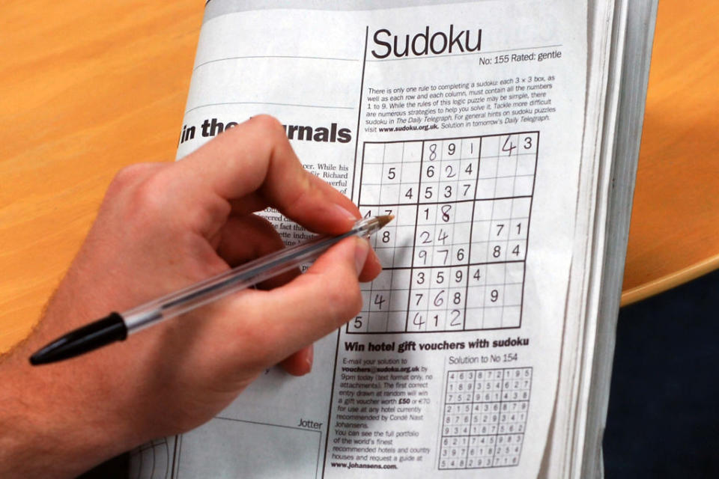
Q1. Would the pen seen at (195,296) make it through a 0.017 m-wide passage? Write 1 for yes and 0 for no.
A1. 1

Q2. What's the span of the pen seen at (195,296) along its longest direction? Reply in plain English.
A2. The longest measurement of the pen seen at (195,296) is around 0.142 m.

